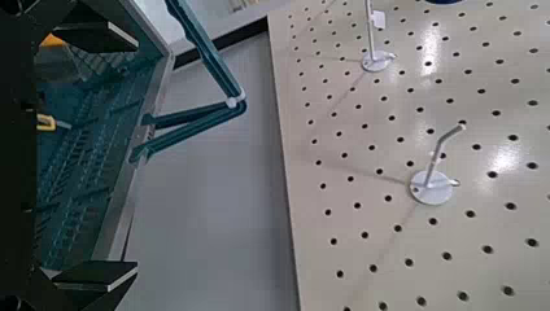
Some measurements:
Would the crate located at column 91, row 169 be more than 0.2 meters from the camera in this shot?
Yes.
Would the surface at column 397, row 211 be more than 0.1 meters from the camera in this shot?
Yes.
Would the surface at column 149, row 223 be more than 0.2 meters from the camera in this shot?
Yes.
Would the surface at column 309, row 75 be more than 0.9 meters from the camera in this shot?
No.
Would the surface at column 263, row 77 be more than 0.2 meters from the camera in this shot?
Yes.
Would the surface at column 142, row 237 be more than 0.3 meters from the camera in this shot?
Yes.
